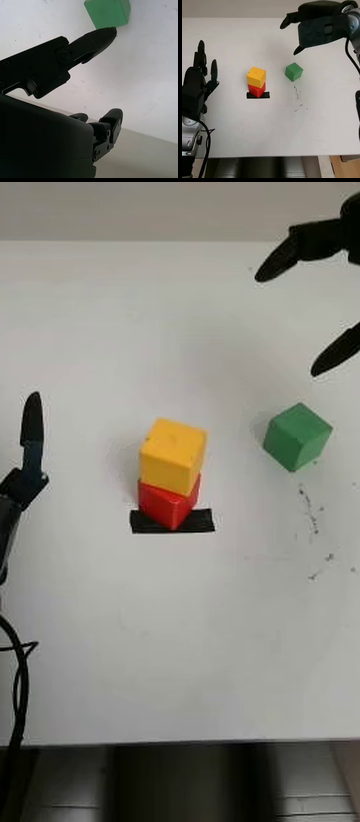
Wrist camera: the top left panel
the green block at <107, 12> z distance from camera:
8 inches
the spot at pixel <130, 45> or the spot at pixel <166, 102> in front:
the spot at pixel <130, 45>
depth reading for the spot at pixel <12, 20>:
12 inches
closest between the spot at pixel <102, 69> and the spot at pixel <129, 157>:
the spot at pixel <102, 69>
